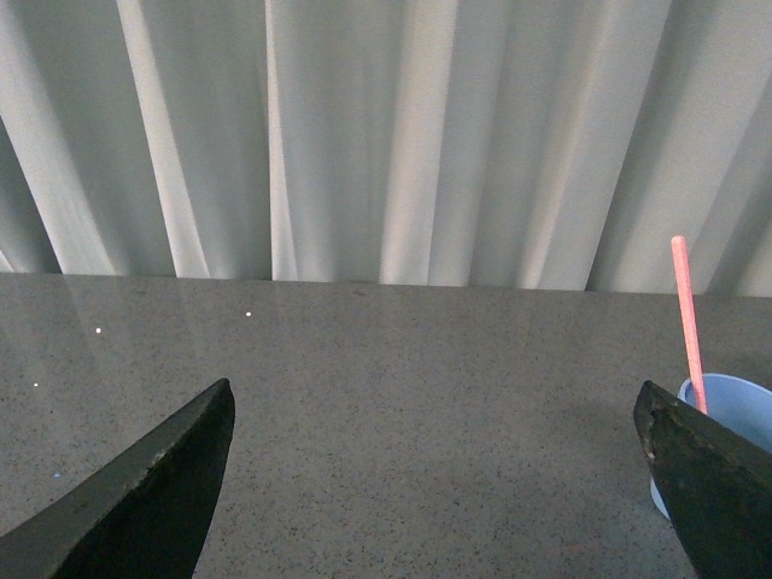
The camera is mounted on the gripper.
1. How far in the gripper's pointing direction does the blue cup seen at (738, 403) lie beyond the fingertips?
0.189 m.
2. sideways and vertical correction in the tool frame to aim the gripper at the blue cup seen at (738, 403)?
0.254 m right, 0.176 m down.
